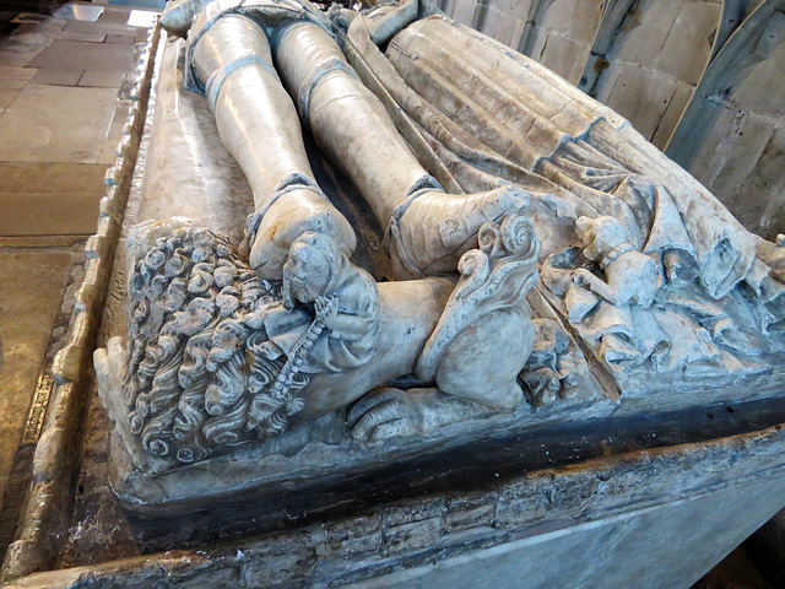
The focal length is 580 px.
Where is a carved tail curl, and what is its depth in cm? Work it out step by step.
Position in the image: (485, 284)
Opposite edges: (417, 376), (531, 222)
Span in the image = sqrt((531 - 417)^2 + (376 - 222)^2) = 192 px
Actual span ≈ 26.0 cm
Distance = focal length * actual span / span in the image = 580 * 26.0 / 192 = 78.5 cm
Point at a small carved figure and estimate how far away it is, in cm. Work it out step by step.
Position in the image: (329, 303)
Opposite edges: (306, 232), (344, 369)
Span in the image = sqrt((344 - 306)^2 + (369 - 232)^2) = 142 px
Actual span ≈ 17.3 cm
Distance = focal length * actual span / span in the image = 580 * 17.3 / 142 = 70.7 cm
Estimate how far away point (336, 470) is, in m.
0.818
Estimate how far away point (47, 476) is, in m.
0.746
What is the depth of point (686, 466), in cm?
97.2
